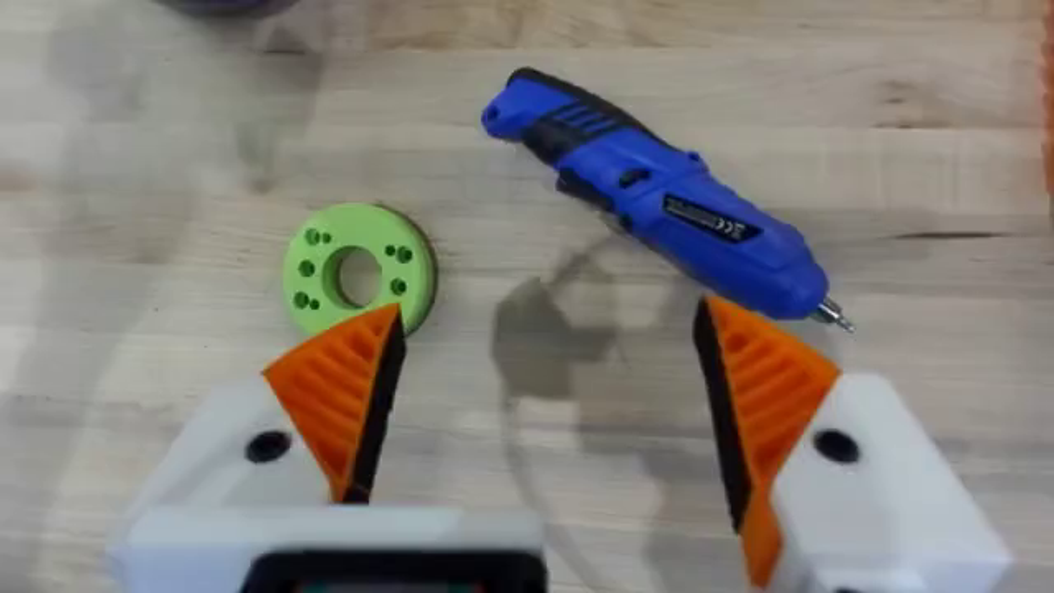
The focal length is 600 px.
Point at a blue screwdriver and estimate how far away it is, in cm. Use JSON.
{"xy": [659, 186], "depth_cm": 31.0}
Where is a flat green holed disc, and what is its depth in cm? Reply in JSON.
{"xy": [359, 270], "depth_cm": 37.4}
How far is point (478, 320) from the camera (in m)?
0.37
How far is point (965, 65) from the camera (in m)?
0.33
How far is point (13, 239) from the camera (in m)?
0.41
